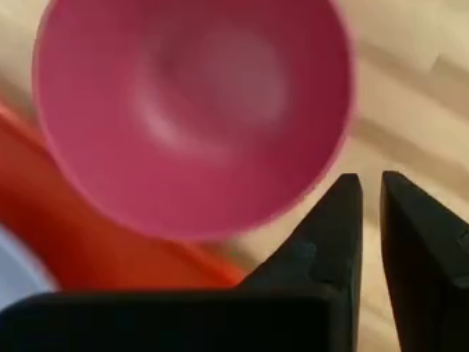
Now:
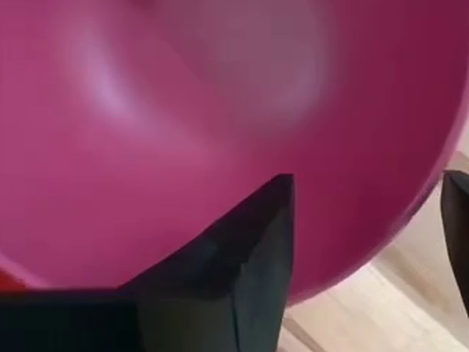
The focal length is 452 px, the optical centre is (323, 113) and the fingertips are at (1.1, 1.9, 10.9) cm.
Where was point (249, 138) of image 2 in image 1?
[251, 140]
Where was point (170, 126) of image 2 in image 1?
[208, 138]
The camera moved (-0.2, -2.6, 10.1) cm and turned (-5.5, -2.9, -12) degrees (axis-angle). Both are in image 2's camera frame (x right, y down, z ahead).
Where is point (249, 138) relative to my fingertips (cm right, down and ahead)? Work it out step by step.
In image 1: (251, 140)
Lens distortion: small
With the camera's turn undone = (251, 140) rotated by (5.5, 2.9, 12) degrees = (275, 84)
Parallax in y = 84 − 138 = -54 px
Pixels from centre = 84 − 113 = -29 px
Depth = (focal length × move down − pixels from centre × move ahead) ÷ parallax = (452 × (-2.6) − (-29) × 10.1) ÷ (-54) = (-1175.2 − (-292.9)) ÷ (-54) = -882.3 ÷ (-54) = 16.3 cm
Right of the camera = (x − centre x) × depth ÷ focal length = (249 − 323) × 16.3 ÷ 452 = -2.7 cm
Down from the camera = (y − centre y) × depth ÷ focal length = (138 − 113) × 16.3 ÷ 452 = 0.9 cm
Offset = (right, down, depth) − fingertips = (-2.7, 0.9, 16.3) − (1.1, 1.9, 10.9) = (-3.8, -1.0, 5.4) cm
If I closed now, would that point be between the fingertips? no
